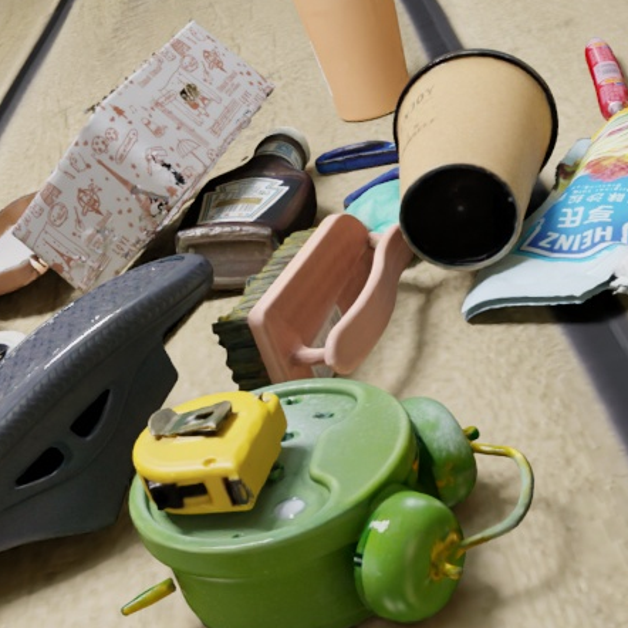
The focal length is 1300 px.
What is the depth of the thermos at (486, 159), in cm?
70.9
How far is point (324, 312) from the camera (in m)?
0.645
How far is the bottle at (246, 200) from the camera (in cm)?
86.8
